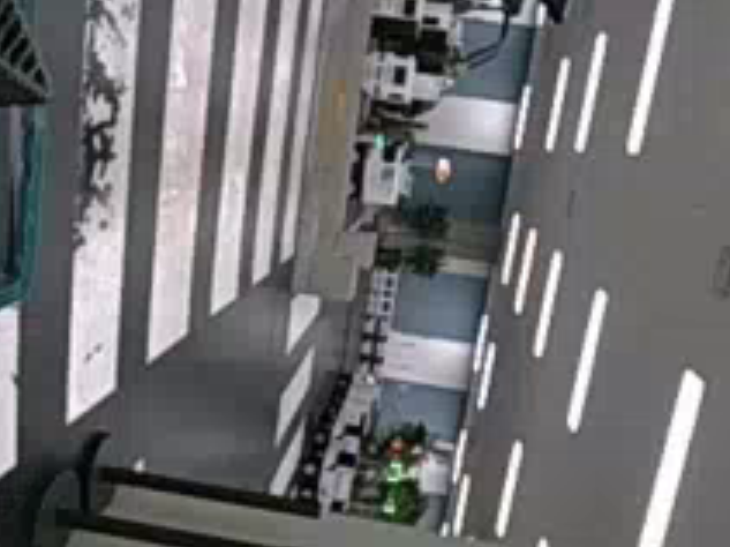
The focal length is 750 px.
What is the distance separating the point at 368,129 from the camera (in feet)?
31.04

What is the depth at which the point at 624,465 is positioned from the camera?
4995 mm

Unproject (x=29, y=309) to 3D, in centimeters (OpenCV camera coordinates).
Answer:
(-99.7, 10.9, 217.6)

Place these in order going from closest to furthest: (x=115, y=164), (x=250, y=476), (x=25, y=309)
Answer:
1. (x=25, y=309)
2. (x=115, y=164)
3. (x=250, y=476)

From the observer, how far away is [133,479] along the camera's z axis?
2817mm

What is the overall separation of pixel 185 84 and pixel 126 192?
2.223 ft

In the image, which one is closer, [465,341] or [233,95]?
[233,95]

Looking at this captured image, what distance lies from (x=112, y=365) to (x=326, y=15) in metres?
4.31

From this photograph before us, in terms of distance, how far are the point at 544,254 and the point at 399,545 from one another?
276.03 inches

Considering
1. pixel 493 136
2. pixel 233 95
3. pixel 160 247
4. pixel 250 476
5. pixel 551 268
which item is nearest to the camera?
pixel 160 247

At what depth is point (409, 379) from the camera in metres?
15.32

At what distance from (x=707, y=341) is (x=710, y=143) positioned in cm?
125.2

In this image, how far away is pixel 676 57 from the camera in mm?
5576

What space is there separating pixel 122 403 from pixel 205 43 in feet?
5.35

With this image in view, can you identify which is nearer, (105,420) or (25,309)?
(25,309)

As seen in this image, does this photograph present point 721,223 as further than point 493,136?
No

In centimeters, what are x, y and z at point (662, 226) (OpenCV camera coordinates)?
(200.7, -30.8, 520.3)

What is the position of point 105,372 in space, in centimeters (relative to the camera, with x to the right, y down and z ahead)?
(-98.9, 37.7, 279.0)

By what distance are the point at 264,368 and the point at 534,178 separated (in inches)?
267.68

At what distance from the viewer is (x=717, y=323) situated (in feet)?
13.10

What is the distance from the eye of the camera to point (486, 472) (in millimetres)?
10649

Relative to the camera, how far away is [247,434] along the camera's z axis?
18.690 ft

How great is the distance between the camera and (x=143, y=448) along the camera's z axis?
3366mm
